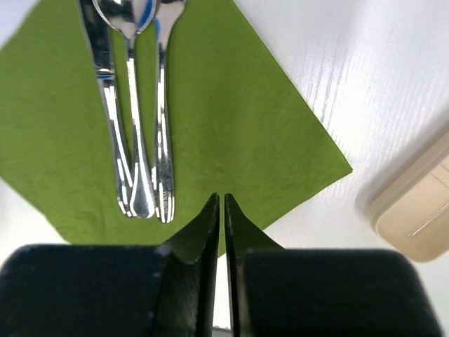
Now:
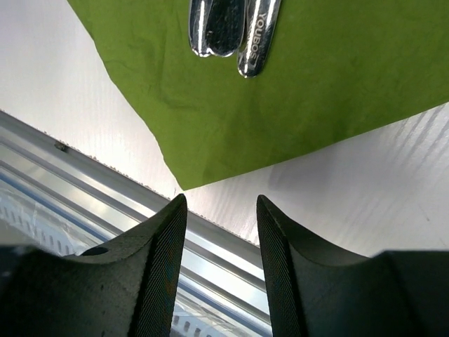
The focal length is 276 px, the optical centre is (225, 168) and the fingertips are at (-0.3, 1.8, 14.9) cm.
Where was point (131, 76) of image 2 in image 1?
[81, 236]
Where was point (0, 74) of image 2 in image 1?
out of view
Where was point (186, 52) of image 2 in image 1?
[119, 214]
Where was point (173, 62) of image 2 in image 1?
[111, 222]
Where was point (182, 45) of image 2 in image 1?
[115, 211]
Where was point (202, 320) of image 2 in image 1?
out of view
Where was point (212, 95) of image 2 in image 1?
[144, 238]
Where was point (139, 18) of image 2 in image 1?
[80, 199]
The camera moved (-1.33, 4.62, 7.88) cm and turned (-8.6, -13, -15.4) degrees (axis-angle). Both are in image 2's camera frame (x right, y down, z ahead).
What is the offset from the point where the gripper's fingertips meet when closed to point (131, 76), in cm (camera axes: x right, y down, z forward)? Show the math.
Match in image 1: (81, 236)
Lens distortion: small
With the camera's turn undone = (81, 236) rotated by (8.6, 13, 15.4) degrees = (148, 161)
Disparity in y = 161 - 76 = 85 px
Pixels from centre = 161 - 168 = -7 px
Depth = (focal length × move down - pixels from centre × move ahead) / disparity = (276 × 4.62 - (-7) × 7.88) / 85 = (1275.12 - (-55.16)) / 85 = 1330.28 / 85 = 15.7 cm
Right of the camera = (x - centre x) × depth / focal length = (131 - 225) × 15.7 / 276 = -5.3 cm
Down from the camera = (y - centre y) × depth / focal length = (76 - 168) × 15.7 / 276 = -5.2 cm
From the fingertips = (right, down, depth) - fingertips = (-5.3, -5.2, 15.7) - (-0.3, 1.8, 14.9) = (-5.0, -7.0, 0.8) cm
Would closing now pinch that exact spot? no
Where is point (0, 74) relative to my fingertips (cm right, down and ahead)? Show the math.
Match in image 1: out of view, so can't triangulate
Depth ≈ 20.8 cm
Right of the camera ≈ -17.2 cm
Down from the camera ≈ -7.1 cm
From the fingertips = (right, down, depth) - fingertips = (-17.2, -7.1, 20.8) - (-0.3, 1.8, 14.9) = (-16.9, -8.9, 5.9) cm
Would closing now pinch that exact spot? no
